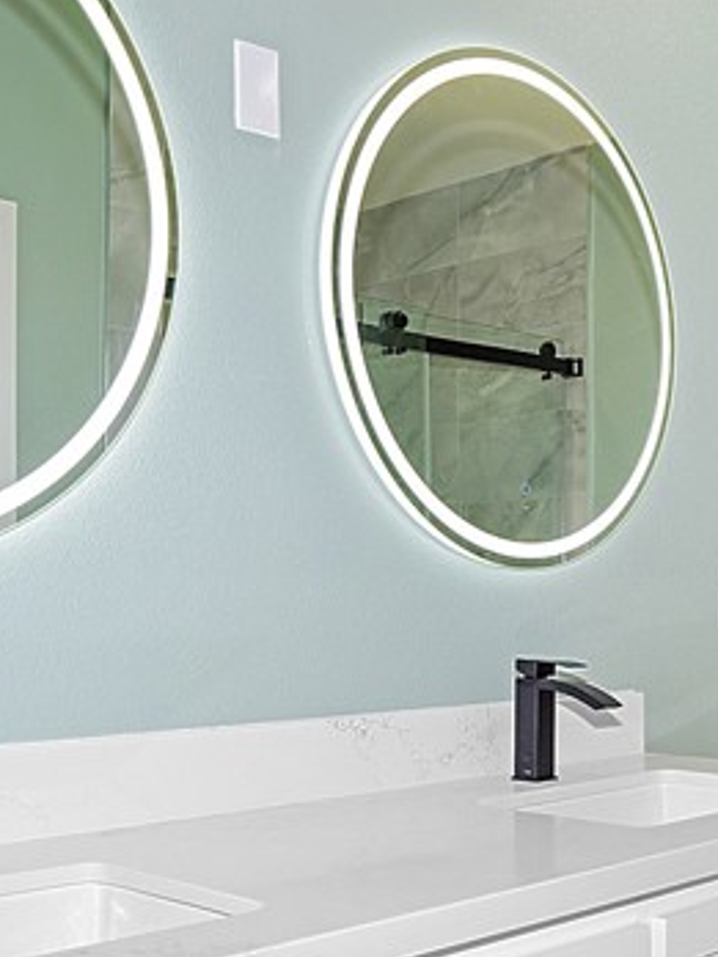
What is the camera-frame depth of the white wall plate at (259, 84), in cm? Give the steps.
Opposite edges: (255, 43), (257, 136)
True size across the view: about 12.1 cm
Size in the image = sqrt((257 - 255)^2 + (136 - 43)^2) = 93 px
Focal length: about 1320 px
Depth = focal length * true size / size in the image = 1320 * 12.1 / 93 = 171.7 cm
